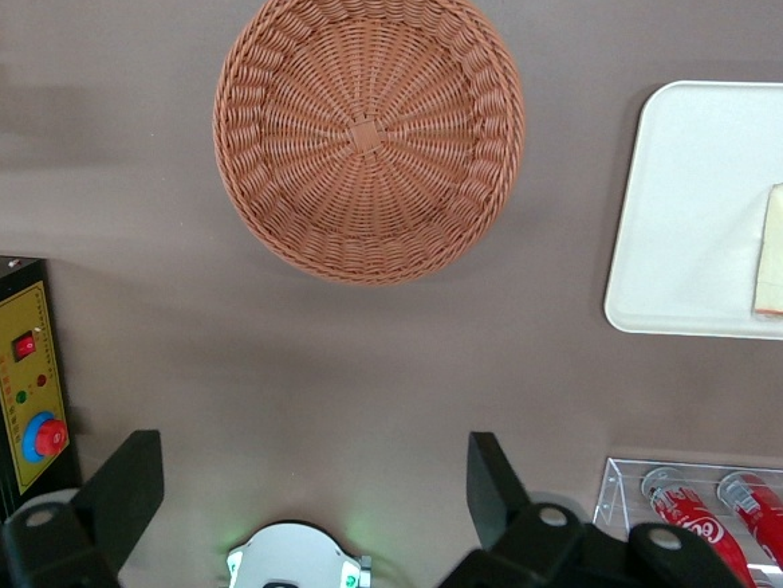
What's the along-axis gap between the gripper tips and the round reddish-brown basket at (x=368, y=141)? 39.1 cm
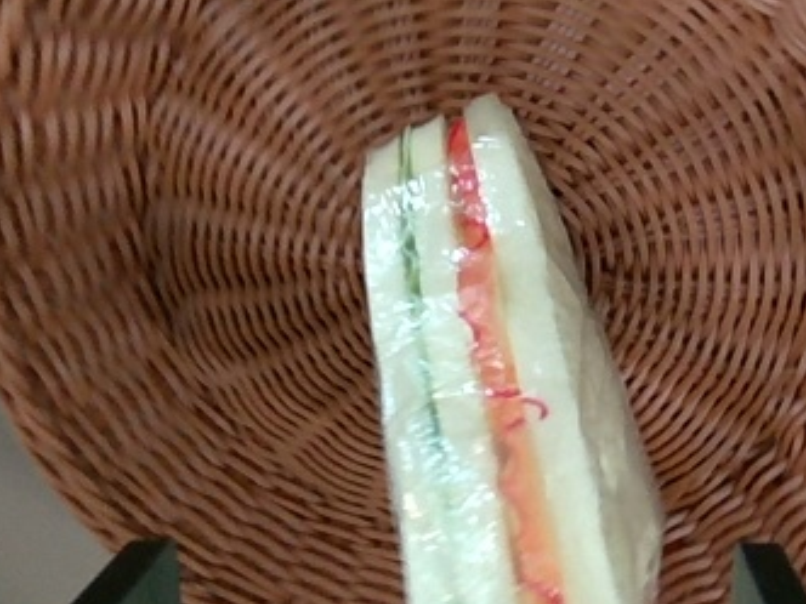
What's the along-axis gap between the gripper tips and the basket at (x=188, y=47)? 13.5 cm
